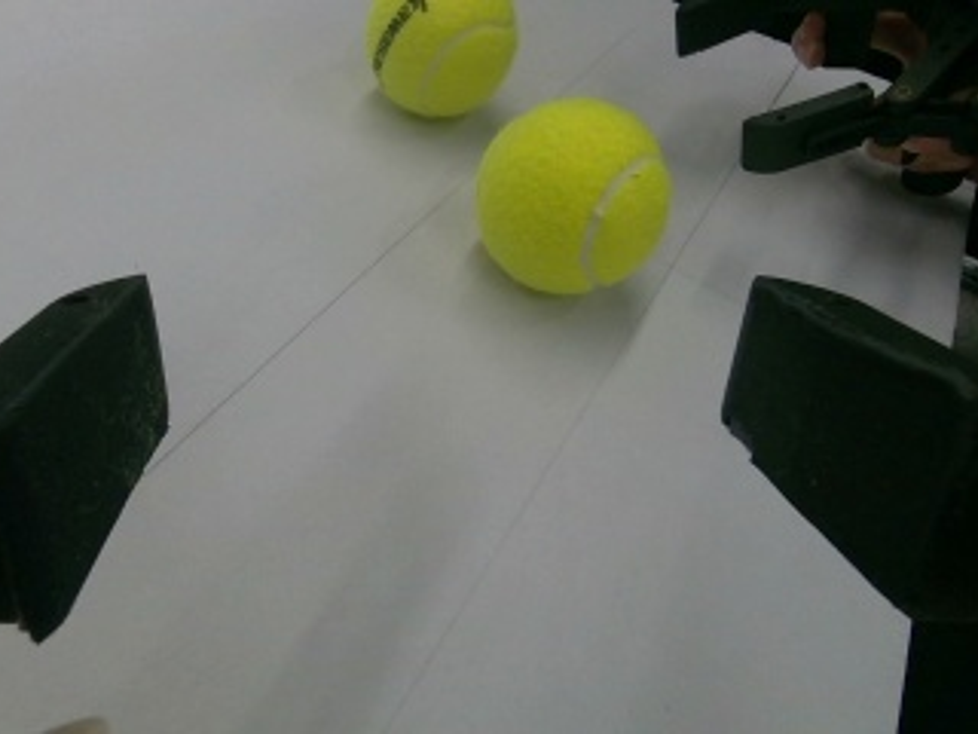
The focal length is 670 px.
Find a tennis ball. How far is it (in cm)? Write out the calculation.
Location: (441, 41)
Opposite edges: (368, 58), (511, 58)
Size in the image = 511 − 368 = 143 px
True size ≈ 6.1 cm
Distance from the camera = focal length × true size ÷ size in the image = 670 × 6.1 ÷ 143 = 28.6 cm
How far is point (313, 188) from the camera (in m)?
0.269
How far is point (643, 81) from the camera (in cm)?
36.4
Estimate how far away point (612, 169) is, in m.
0.204
